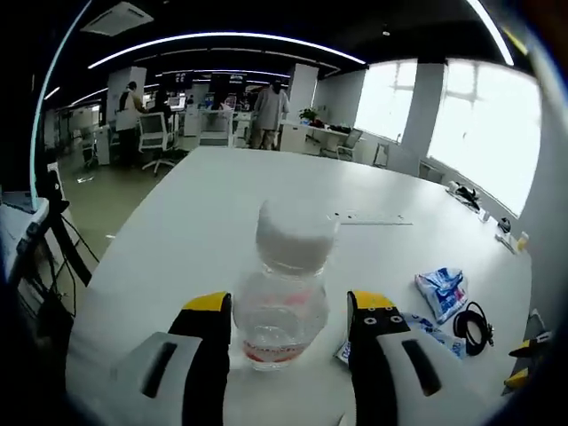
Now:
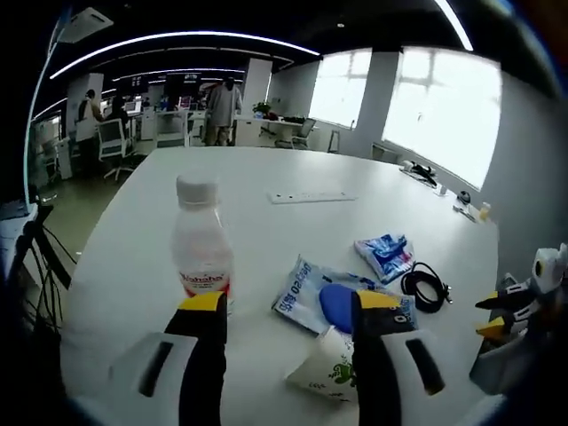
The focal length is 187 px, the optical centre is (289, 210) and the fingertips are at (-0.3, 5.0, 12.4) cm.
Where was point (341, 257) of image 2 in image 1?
[400, 294]
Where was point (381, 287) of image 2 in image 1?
[437, 329]
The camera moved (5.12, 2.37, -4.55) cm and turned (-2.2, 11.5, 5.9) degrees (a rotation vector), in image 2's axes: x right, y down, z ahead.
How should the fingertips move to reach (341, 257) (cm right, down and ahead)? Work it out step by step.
Match in image 1: (400, 294)
Lens distortion: too large to triangulate
Depth by eye ≈ 33.2 cm
Right of the camera ≈ 9.6 cm
Down from the camera ≈ 8.8 cm
Offset = (right, down, depth) - fingertips = (9.6, 8.8, 33.2) - (-0.3, 5.0, 12.4) = (9.9, 3.8, 20.8) cm
If I closed now, would that point be between the fingertips? no
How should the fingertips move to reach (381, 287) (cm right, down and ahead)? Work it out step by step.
Match in image 1: (437, 329)
Lens distortion: too large to triangulate
Depth by eye ≈ 26.8 cm
Right of the camera ≈ 15.3 cm
Down from the camera ≈ 12.8 cm
Offset = (right, down, depth) - fingertips = (15.3, 12.8, 26.8) - (-0.3, 5.0, 12.4) = (15.6, 7.8, 14.4) cm
If I closed now, would that point be between the fingertips? no
